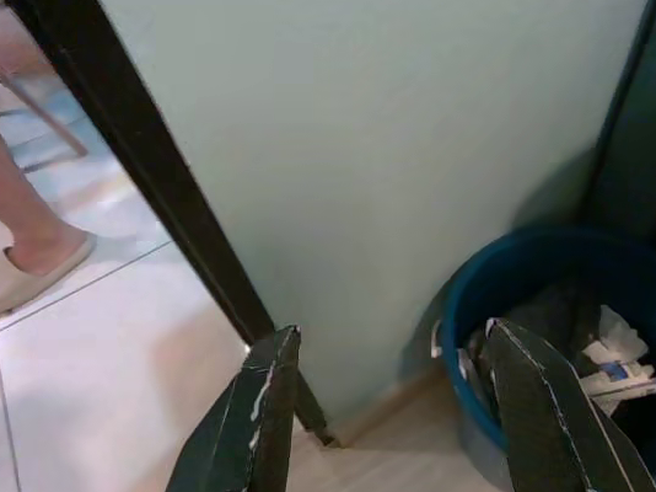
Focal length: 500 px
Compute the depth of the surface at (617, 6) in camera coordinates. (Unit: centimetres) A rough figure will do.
43
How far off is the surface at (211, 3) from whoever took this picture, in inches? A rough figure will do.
10
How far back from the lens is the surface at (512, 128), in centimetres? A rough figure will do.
47
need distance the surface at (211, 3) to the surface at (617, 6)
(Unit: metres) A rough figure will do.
0.37
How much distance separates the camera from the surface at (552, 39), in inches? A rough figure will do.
16
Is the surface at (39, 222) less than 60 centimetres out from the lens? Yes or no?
No.
